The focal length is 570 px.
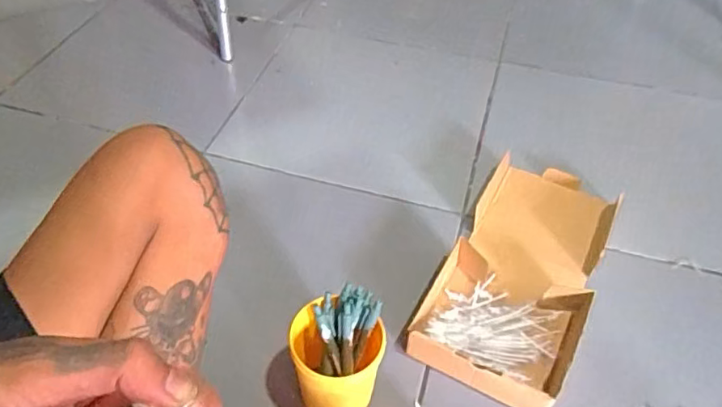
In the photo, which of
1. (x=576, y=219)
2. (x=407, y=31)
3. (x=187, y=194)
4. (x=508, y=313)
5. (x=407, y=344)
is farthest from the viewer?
(x=407, y=31)

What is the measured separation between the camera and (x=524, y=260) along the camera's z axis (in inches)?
29.54

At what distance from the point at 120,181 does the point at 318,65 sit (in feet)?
2.224

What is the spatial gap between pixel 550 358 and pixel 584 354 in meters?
0.045

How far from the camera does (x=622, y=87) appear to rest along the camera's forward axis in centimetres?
99.5

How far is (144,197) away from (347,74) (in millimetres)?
663

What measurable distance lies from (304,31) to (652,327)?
30.87 inches

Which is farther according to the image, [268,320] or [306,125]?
[306,125]

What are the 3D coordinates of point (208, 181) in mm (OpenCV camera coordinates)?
(-130, -18, 478)

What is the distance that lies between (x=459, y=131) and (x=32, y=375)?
0.809m

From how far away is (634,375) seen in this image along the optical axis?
647 mm

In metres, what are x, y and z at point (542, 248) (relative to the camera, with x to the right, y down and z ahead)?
(0.236, 0.059, 0.762)

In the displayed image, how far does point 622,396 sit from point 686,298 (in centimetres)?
17.1

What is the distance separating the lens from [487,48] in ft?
3.564

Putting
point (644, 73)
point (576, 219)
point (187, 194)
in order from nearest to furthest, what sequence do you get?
point (187, 194) → point (576, 219) → point (644, 73)

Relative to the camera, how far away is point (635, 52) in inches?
41.18

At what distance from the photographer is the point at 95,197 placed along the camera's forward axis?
0.437m

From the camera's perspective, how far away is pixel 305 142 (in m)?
0.964

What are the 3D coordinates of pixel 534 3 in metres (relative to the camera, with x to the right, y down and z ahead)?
(0.348, -0.404, 1.186)

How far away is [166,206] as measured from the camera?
0.448 metres

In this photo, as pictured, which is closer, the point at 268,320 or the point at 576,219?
the point at 268,320

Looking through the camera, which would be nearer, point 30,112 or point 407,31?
point 30,112

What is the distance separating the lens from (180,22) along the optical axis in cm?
111.3
